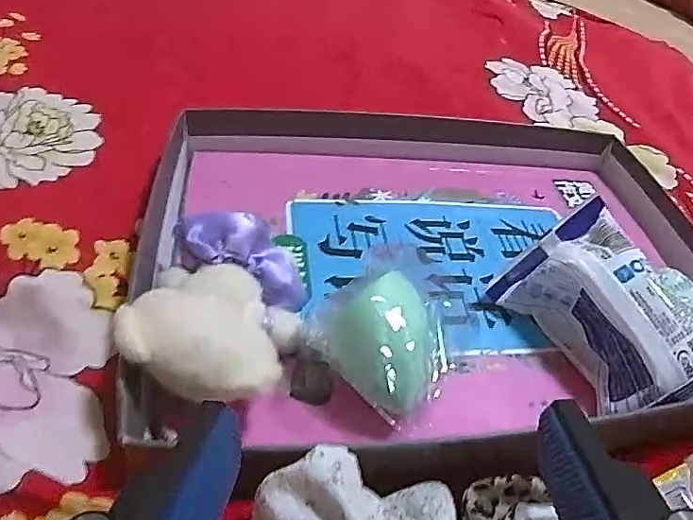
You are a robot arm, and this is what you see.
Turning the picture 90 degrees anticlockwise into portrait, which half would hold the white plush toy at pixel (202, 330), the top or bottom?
bottom
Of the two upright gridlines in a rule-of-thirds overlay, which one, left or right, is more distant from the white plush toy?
right
